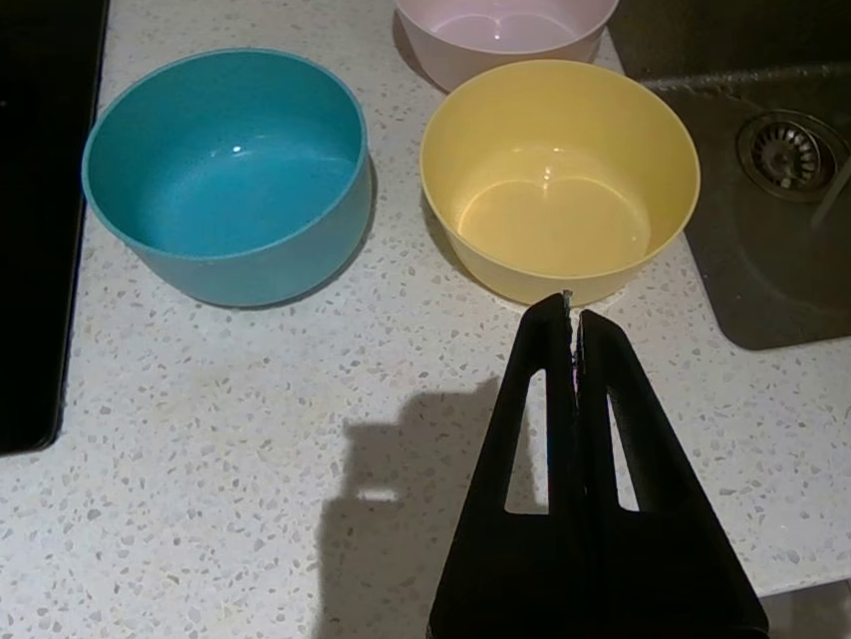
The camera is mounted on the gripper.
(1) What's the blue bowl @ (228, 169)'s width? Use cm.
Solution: Just about 11.5cm.
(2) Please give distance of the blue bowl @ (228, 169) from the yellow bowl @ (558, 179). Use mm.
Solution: approx 168mm
